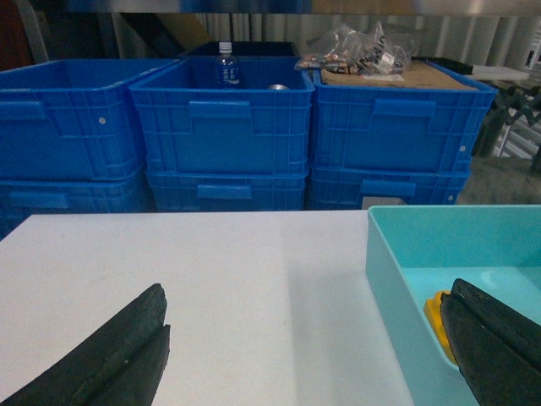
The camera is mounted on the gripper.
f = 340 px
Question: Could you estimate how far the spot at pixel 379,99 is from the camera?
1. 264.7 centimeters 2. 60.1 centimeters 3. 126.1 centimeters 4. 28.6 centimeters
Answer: 2

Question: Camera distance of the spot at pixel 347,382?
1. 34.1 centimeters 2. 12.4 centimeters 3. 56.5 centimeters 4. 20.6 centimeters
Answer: 1

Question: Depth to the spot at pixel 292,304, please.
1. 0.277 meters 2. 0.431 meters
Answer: 2

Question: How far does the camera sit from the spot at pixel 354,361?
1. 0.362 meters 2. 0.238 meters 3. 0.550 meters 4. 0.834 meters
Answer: 1

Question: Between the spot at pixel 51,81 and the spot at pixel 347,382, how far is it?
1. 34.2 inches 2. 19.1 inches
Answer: 1

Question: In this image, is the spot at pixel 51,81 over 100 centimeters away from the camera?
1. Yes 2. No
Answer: 2

